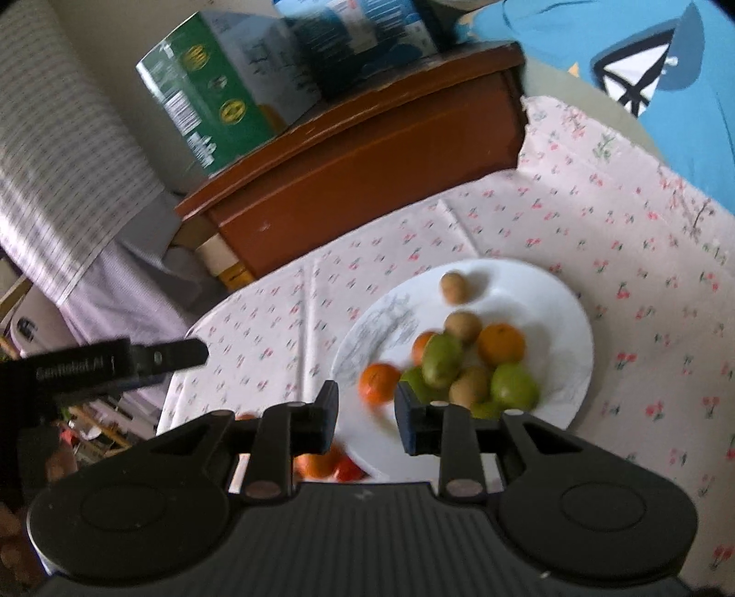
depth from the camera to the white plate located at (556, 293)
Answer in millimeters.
The depth is 228mm.
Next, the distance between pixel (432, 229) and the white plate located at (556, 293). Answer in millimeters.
Just about 184mm.
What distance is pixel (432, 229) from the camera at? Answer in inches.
Pixel (432, 229) sits about 15.0in away.
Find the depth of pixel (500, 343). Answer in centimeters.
Roughly 20.7cm from the viewpoint.
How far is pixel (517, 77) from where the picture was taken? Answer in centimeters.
It's 31.7cm away.
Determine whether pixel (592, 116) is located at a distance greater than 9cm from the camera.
yes
